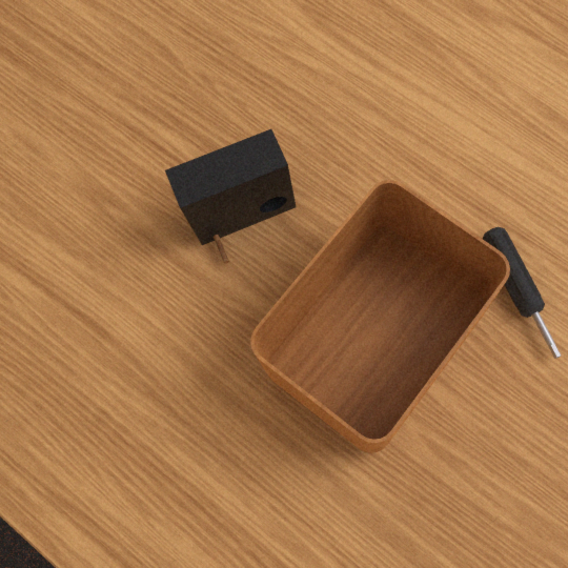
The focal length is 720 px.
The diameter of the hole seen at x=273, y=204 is 0.02 m.
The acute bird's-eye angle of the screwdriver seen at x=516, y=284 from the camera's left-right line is 68°.
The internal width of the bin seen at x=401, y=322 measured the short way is 0.11 m.
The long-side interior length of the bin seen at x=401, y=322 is 0.15 m.
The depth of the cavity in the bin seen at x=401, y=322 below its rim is 0.08 m.
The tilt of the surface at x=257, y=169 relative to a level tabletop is 1°.
